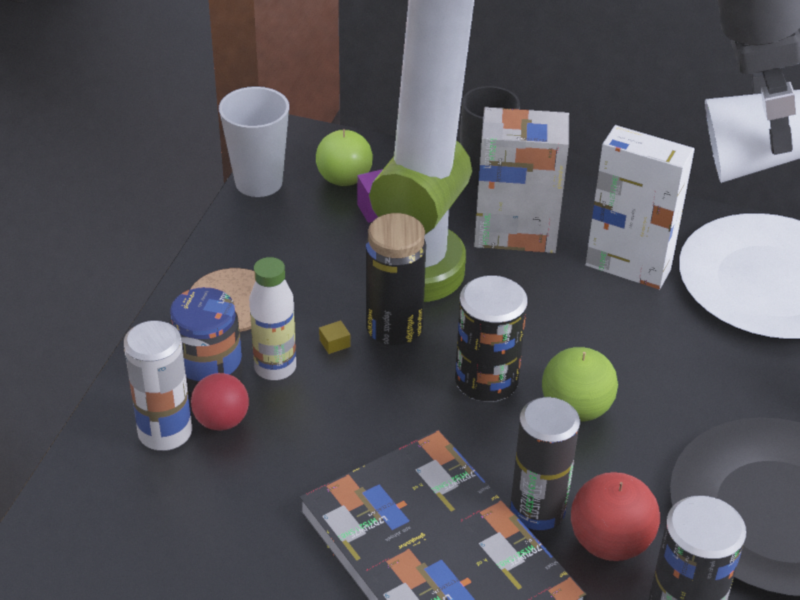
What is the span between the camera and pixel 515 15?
1968 mm

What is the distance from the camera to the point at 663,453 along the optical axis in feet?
4.669

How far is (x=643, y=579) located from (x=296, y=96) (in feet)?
6.055

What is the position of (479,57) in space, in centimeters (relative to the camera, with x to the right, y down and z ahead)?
(11.3, -34.4, 203.1)

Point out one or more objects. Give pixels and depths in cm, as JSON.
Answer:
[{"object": "can", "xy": [158, 385], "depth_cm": 134.6}, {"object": "bottle", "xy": [272, 321], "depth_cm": 143.0}]

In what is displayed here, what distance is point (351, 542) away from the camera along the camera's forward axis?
130.8cm

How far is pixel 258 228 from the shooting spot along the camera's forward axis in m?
1.665

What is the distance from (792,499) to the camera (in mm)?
1378

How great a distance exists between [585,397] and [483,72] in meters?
0.768

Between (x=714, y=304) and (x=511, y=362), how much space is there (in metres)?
0.272

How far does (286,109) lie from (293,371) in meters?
0.333

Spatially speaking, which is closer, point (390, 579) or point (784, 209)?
point (390, 579)

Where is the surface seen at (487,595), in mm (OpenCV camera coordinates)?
(78, 262, 1268)

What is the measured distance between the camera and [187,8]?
11.832 feet

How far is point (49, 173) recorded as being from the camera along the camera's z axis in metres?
3.106

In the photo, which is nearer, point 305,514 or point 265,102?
point 305,514

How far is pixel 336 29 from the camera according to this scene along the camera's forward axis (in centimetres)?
313.5

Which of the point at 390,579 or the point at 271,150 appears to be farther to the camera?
the point at 271,150
